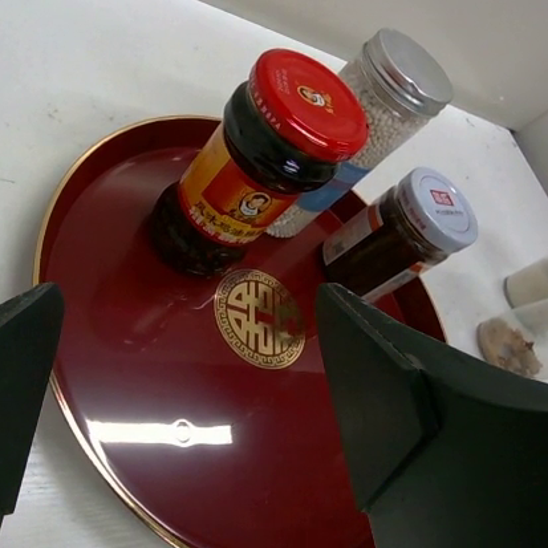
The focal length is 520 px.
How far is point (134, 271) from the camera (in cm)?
30.8
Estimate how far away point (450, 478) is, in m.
0.069
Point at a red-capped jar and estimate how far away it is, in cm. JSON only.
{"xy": [293, 121], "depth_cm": 22.6}
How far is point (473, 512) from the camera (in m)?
0.066
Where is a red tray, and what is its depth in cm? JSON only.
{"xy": [190, 384], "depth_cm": 28.8}
